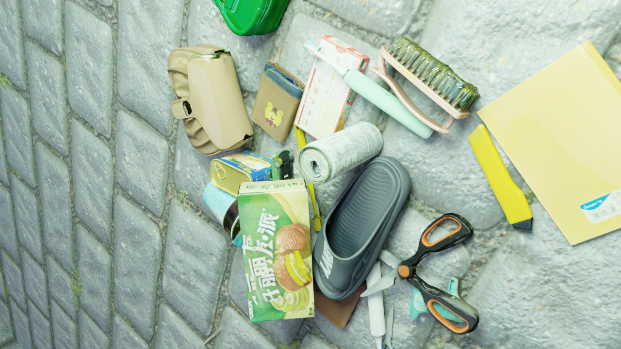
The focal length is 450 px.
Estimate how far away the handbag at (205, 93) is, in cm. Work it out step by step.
Edge pixels: (191, 47), (221, 153)
Real size parallel to the image plane ≈ 20.2 cm
Size in the image = √((221 - 191)² + (153 - 47)²) = 110 px
Distance from the camera = focal length · real size / size in the image = 450 · 20.2 / 110 = 82.6 cm
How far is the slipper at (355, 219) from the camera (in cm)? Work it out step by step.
Edge pixels: (391, 157), (325, 295)
Real size parallel to the image plane ≈ 24.1 cm
Size in the image = √((391 - 325)² + (295 - 157)²) = 153 px
Distance from the camera = focal length · real size / size in the image = 450 · 24.1 / 153 = 70.9 cm
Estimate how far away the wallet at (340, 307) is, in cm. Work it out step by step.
Edge pixels: (313, 288), (366, 288)
Real size parallel to the image plane ≈ 9.7 cm
Size in the image = 366 - 313 = 53 px
Distance from the camera = focal length · real size / size in the image = 450 · 9.7 / 53 = 82.4 cm
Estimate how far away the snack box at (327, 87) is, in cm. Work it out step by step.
Edge pixels: (347, 44), (311, 136)
Real size parallel to the image plane ≈ 15.5 cm
Size in the image = √((347 - 311)² + (136 - 44)²) = 99 px
Distance from the camera = focal length · real size / size in the image = 450 · 15.5 / 99 = 70.5 cm
